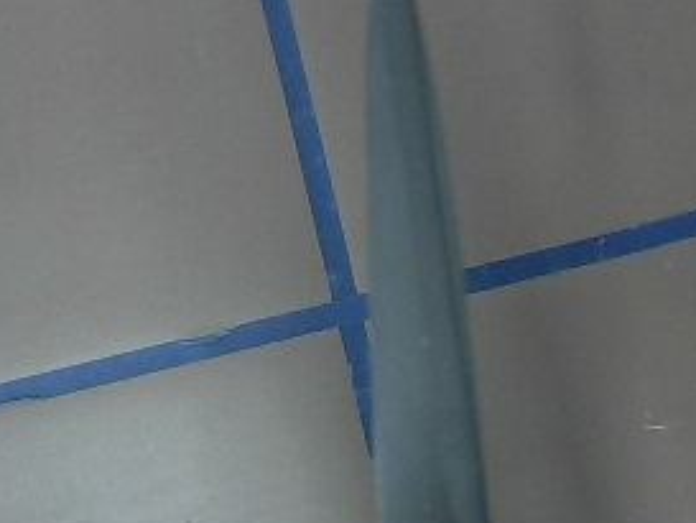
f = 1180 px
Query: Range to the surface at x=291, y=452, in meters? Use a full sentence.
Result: Seen from the camera, the surface at x=291, y=452 lies at a depth of 0.452 meters.
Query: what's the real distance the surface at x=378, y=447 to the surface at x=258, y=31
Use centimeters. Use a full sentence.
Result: The actual distance between the surface at x=378, y=447 and the surface at x=258, y=31 is close to 33.0 centimeters.
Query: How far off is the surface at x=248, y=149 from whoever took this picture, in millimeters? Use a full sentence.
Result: The estimated depth of the surface at x=248, y=149 from the camera is 453 millimeters.
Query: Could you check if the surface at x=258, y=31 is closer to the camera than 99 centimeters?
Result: yes
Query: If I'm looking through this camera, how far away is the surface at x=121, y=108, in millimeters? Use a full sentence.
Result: In this image, the depth of the surface at x=121, y=108 is roughly 453 millimeters.
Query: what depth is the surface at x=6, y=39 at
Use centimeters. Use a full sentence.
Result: The distance from the camera to the surface at x=6, y=39 is 45.2 centimeters.
